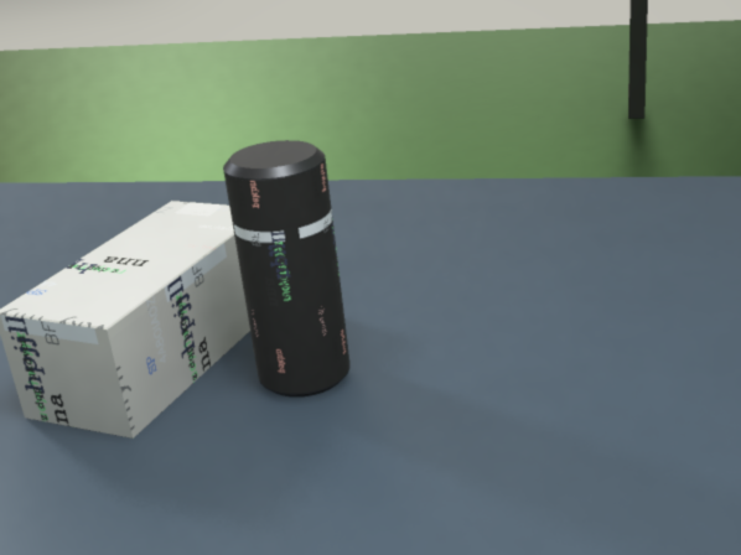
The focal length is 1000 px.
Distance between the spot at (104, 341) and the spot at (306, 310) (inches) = 4.1 in
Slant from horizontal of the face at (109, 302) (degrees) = 0 deg
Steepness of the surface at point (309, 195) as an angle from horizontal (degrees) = 90 deg
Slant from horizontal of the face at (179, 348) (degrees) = 90 deg
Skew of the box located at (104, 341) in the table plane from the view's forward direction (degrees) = 27 deg
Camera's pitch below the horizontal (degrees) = 25 deg
